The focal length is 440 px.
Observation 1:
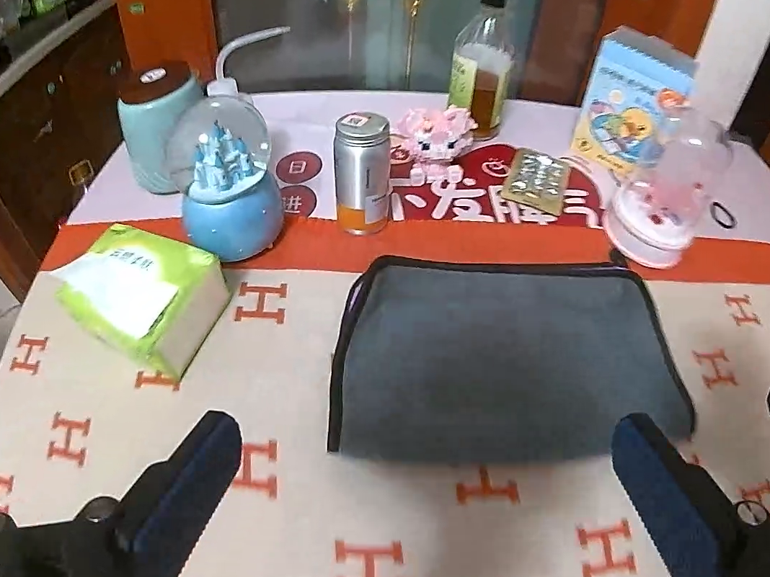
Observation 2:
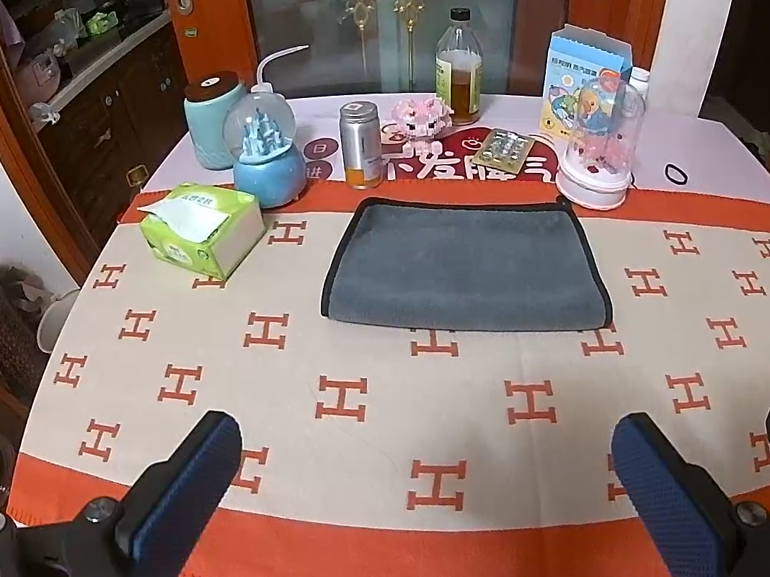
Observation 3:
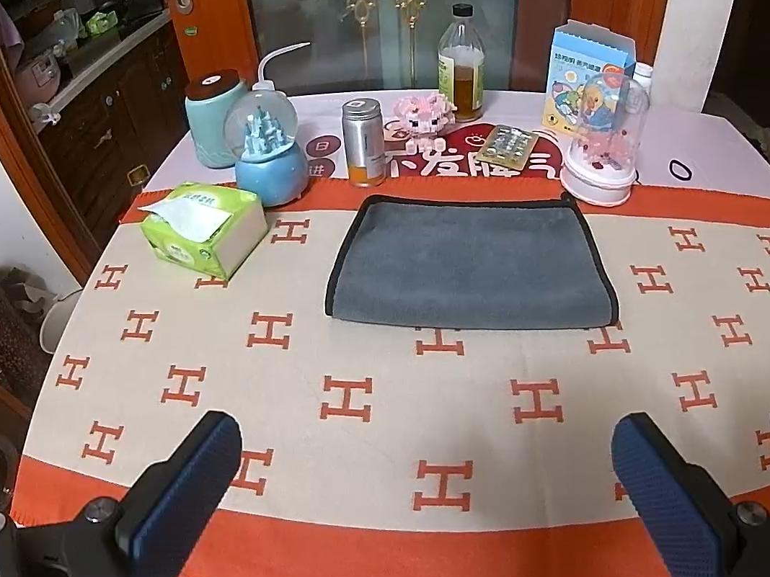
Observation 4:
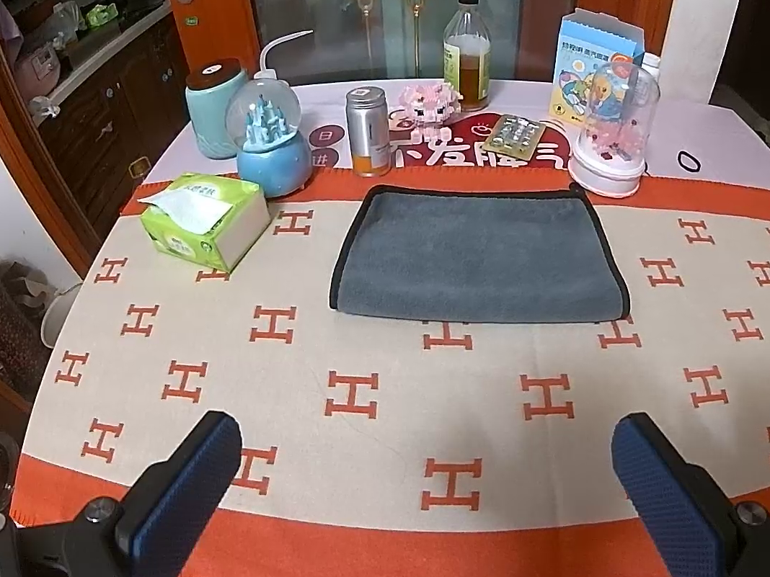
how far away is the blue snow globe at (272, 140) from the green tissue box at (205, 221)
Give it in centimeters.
14.3
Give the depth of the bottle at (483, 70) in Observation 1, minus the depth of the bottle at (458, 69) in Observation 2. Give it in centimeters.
-14.7
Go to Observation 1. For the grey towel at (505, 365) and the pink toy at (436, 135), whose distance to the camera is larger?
pink toy
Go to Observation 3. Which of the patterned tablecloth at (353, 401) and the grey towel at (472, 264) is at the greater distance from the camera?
grey towel
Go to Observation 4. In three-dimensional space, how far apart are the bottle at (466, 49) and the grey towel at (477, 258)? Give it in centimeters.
35.4
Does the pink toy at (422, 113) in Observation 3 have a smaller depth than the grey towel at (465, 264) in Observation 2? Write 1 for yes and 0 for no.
0
